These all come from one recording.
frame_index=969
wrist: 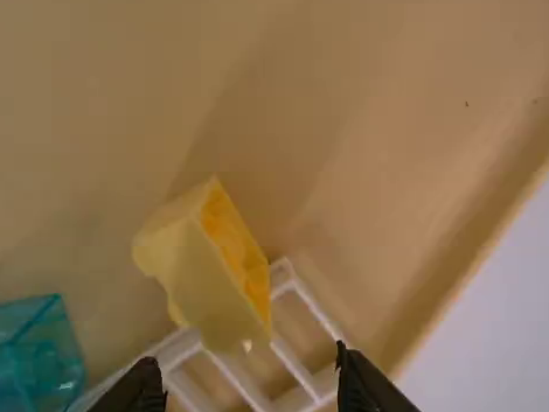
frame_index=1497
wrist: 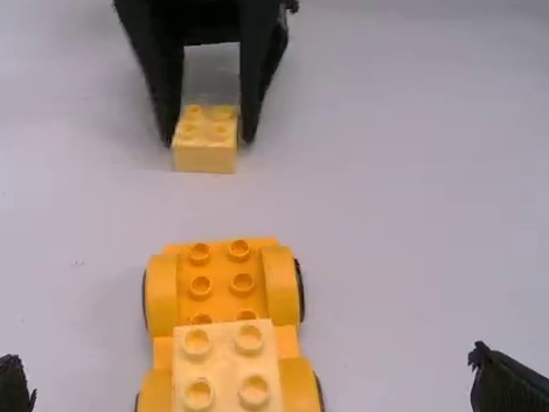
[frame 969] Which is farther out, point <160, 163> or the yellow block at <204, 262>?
Point <160, 163>.
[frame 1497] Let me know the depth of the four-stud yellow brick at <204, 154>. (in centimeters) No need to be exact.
24 centimeters.
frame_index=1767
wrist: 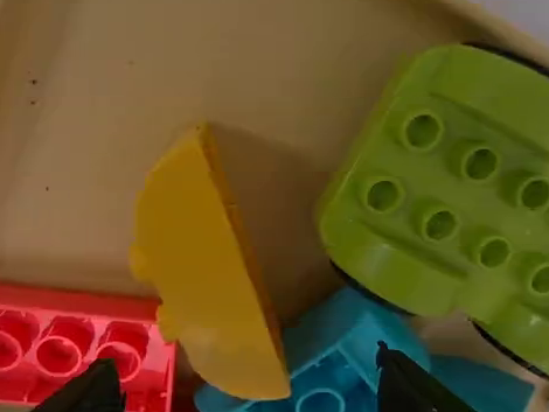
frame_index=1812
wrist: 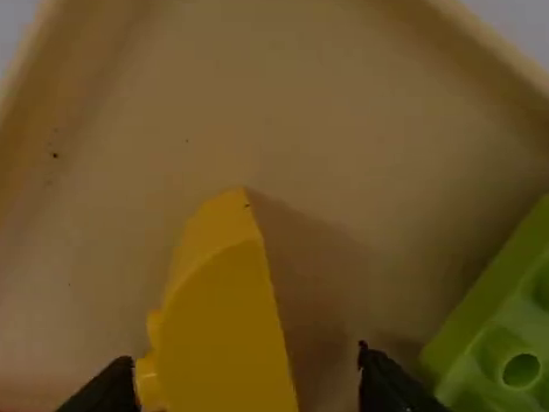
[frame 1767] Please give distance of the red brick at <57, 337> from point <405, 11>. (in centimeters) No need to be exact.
12 centimeters.
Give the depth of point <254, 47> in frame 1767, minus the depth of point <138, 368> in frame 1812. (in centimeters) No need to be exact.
4 centimeters.
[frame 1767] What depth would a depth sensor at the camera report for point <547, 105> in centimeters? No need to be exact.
10 centimeters.
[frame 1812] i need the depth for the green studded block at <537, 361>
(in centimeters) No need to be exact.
9 centimeters.
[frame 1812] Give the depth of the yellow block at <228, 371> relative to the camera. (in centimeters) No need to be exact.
7 centimeters.
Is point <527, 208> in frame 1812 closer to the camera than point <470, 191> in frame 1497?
Yes.
